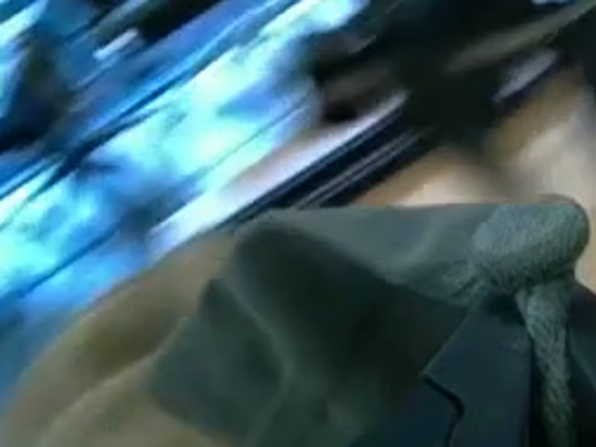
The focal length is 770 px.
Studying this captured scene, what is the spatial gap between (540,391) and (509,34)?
250 mm

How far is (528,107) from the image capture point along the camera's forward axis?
72.2 centimetres

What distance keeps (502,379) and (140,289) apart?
453 mm

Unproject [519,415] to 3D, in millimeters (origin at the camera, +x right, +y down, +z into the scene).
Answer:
(19, 17, 66)

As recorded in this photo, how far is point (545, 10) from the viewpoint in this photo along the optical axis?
0.304m

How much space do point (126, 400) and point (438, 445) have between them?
39.0 cm

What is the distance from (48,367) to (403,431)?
454 millimetres

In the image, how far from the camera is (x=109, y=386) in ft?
1.454

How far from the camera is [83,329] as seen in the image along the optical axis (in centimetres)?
49.7

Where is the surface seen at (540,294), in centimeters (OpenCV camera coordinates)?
(3.1, 0.9, 9.4)

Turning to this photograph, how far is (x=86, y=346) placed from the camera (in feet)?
1.604

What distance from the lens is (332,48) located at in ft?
0.966

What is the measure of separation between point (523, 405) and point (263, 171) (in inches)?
32.68

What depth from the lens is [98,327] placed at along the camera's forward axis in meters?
0.495

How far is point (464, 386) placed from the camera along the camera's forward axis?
7.1 centimetres

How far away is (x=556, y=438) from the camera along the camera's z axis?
8.3 centimetres

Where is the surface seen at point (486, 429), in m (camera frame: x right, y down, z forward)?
(0.016, 0.017, 0.063)
